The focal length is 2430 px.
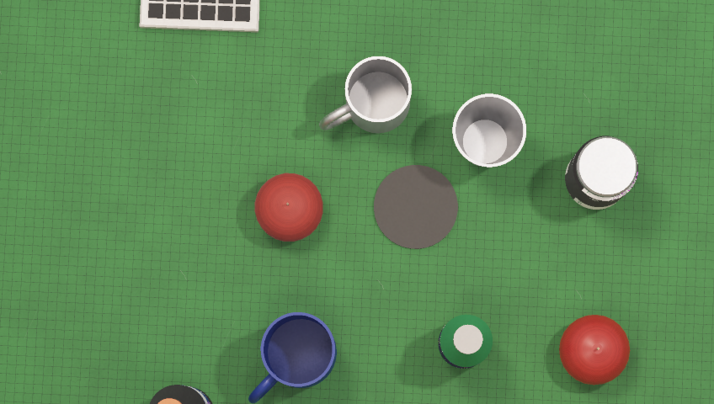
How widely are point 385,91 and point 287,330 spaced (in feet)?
0.925

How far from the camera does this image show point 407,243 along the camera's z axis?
2639 mm

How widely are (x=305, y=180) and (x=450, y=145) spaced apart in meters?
0.171

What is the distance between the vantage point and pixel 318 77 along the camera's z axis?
2.660 meters

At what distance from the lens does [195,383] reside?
2631 mm

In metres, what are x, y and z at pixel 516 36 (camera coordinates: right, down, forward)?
(0.175, -0.181, 2.663)

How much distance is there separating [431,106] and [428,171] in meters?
0.072

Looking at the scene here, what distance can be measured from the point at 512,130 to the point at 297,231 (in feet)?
0.837

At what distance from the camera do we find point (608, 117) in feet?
8.709

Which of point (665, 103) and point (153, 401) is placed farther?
point (665, 103)

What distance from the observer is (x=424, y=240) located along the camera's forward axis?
2.639 meters

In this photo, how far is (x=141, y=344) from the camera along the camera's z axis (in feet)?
8.646

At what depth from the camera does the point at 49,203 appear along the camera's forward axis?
265.0 centimetres

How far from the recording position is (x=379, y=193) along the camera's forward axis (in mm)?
2644

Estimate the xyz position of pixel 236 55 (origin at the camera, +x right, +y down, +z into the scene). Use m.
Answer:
(-0.132, -0.160, 2.663)

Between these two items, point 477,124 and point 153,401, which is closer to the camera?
point 153,401

